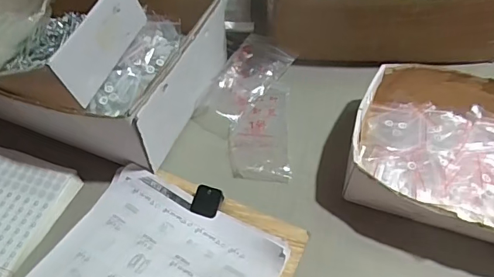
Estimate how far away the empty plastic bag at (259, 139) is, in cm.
55.7
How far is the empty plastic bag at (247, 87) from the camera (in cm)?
59.6
